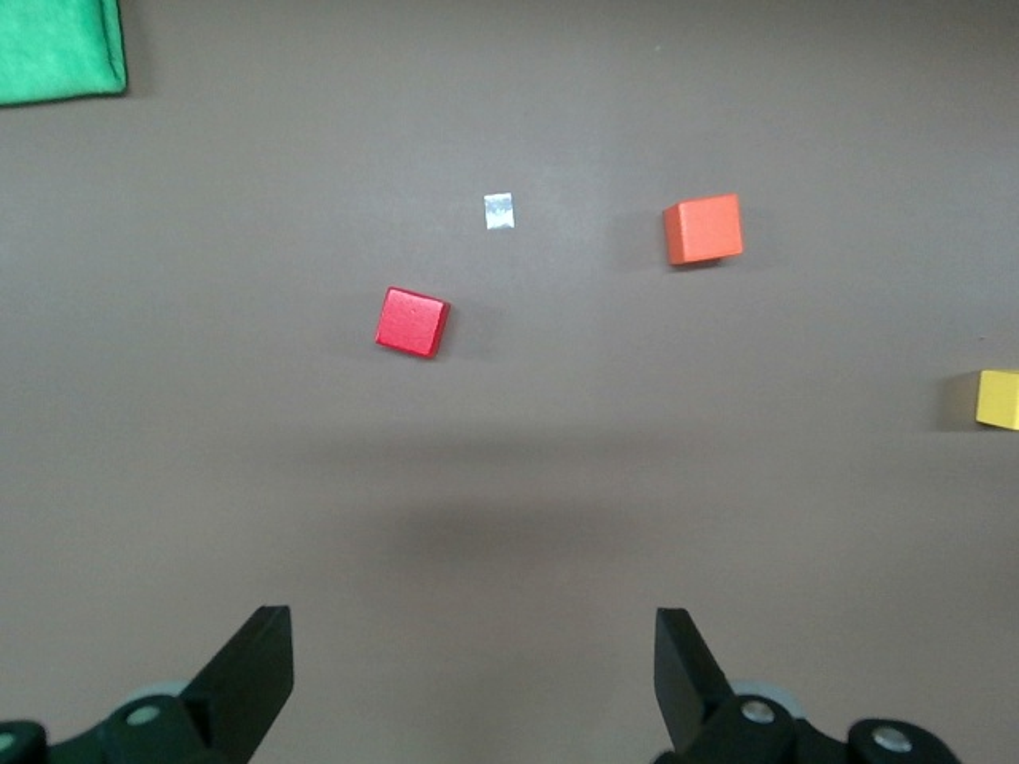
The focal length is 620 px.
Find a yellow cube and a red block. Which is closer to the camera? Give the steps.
Yellow cube: pixel (992, 409), depth ≈ 56.8 cm
Red block: pixel (411, 322), depth ≈ 51.6 cm
Compare the depths: 51.6 < 56.8
Answer: red block
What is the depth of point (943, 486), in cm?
59.2
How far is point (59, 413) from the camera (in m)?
0.567
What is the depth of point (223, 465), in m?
0.576
